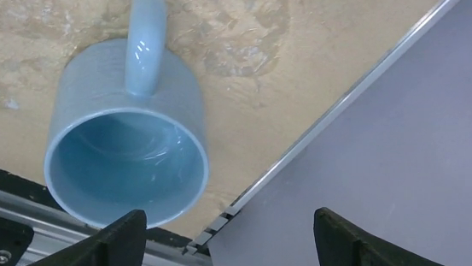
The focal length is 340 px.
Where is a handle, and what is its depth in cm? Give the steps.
Pixel: (149, 9)
Endpoints: (127, 41), (163, 43)
Span in the image = sqrt((163 - 127)**2 + (43 - 41)**2) = 36 px
Physical span ~ 1.7 cm
Distance from the camera = focal length * physical span / span in the image = 340 * 1.7 / 36 = 16.1 cm
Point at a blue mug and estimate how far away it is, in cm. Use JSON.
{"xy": [126, 151], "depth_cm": 25.9}
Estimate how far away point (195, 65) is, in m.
0.243
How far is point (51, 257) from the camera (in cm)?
9.2
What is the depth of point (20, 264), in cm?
33.6
